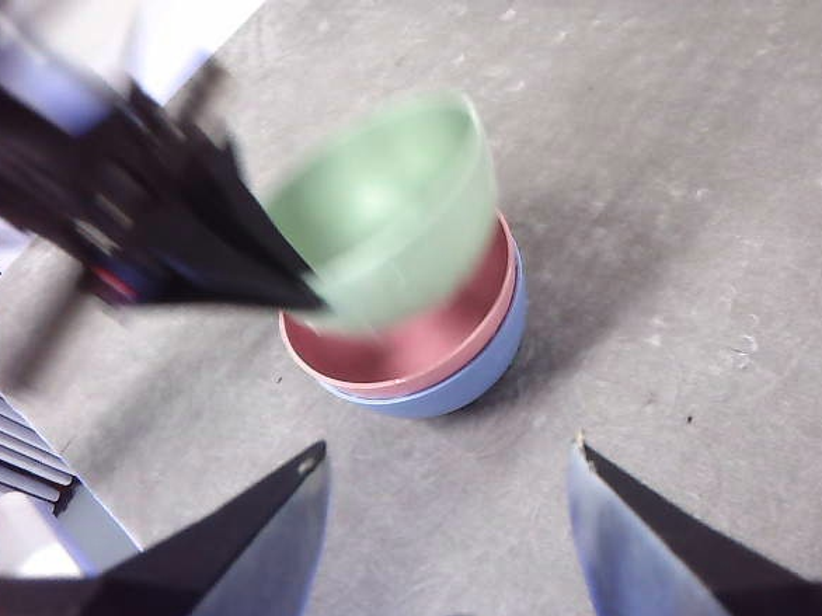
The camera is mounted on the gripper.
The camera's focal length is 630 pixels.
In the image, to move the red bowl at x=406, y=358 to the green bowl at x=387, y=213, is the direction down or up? up
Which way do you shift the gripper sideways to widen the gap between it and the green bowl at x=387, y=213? right
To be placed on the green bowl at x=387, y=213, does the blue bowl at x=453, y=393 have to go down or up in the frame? up
